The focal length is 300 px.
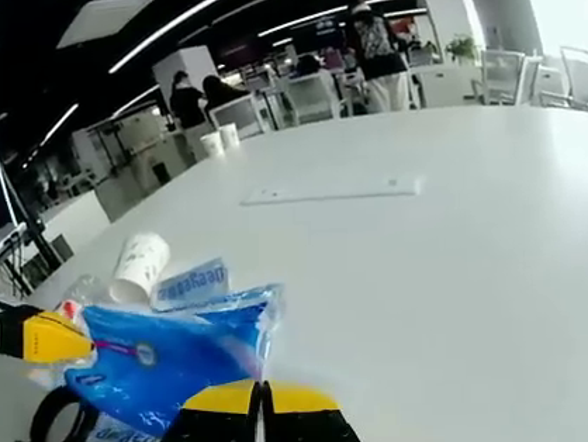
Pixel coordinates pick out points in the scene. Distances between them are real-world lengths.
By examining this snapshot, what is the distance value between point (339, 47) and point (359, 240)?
10.783 ft

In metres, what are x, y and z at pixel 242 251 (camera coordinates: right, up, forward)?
(-0.065, -0.038, 0.372)

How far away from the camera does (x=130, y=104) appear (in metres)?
4.902

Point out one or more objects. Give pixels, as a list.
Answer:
- black cable coil (59,425)

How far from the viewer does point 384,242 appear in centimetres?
30.5

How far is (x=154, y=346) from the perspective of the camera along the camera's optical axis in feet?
0.490

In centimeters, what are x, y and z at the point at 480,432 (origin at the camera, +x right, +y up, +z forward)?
(11.4, -11.6, 11.3)

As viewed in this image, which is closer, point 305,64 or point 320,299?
point 320,299

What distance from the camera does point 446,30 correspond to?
3977 millimetres

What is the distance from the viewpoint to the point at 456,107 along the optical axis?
30.50 inches

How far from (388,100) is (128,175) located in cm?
441.5

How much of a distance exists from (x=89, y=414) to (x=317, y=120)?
294.8 centimetres

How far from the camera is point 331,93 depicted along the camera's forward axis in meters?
2.723

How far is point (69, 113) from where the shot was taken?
406.1 cm

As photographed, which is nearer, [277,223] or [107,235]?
[277,223]

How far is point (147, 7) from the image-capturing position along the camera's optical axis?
2.910 metres

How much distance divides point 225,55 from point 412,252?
12.294ft

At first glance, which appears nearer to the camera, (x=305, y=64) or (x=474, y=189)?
(x=474, y=189)
